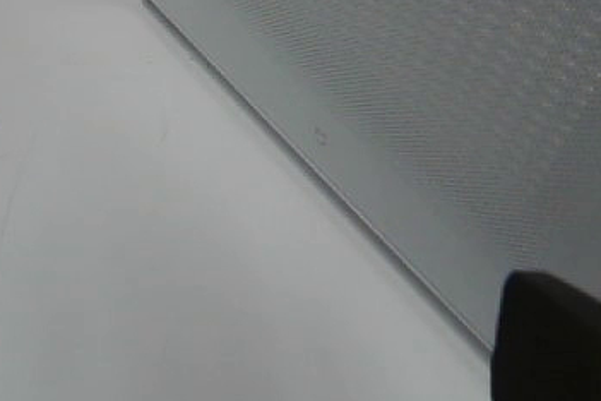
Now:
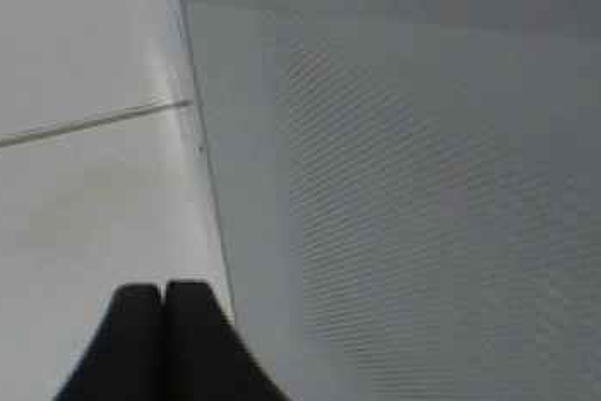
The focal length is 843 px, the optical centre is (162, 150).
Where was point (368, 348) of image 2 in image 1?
out of view
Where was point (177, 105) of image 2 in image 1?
out of view
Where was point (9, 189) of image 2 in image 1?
out of view
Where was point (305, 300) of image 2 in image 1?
out of view
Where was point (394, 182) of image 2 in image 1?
out of view
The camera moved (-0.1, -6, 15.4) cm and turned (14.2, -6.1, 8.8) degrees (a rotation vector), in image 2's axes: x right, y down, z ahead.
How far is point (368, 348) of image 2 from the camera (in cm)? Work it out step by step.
In image 1: out of view, so can't triangulate
Depth by eye ≈ 28.5 cm
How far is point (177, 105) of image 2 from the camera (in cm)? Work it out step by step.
In image 1: out of view, so can't triangulate
Depth by eye ≈ 59.5 cm
